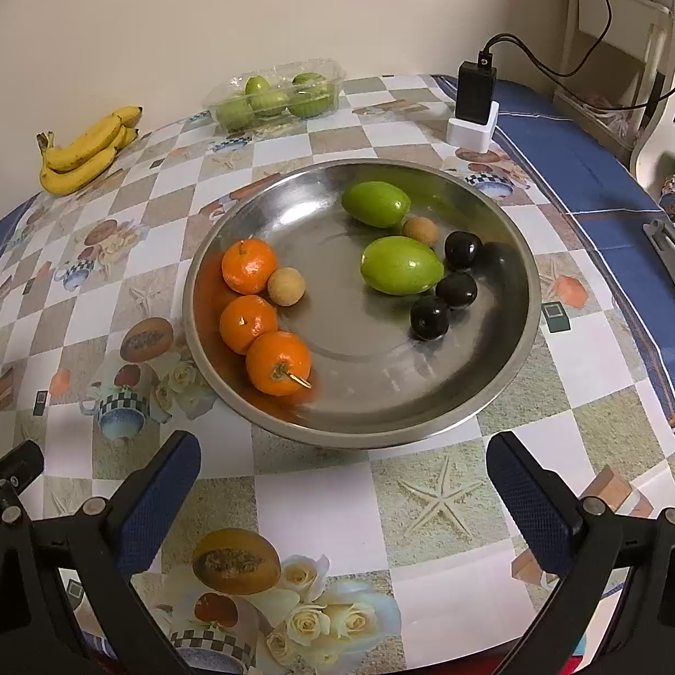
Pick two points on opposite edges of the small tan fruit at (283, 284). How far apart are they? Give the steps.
Actual size ≈ 2.5 cm
Opposite edges: (272, 273), (298, 299)
Size in pixels = √((298 − 272)² + (299 − 273)²) = 37 px
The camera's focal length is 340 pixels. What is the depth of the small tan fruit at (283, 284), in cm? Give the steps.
Depth = focal length × actual size / size in pixels = 340 × 2.5 / 37 = 23.0 cm
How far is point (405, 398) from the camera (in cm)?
19.4
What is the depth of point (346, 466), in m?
0.177
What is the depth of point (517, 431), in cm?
17.5
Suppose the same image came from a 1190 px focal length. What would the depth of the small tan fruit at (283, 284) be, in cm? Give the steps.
Depth = focal length × actual size / size in pixels = 1190 × 2.5 / 37 = 80.4 cm
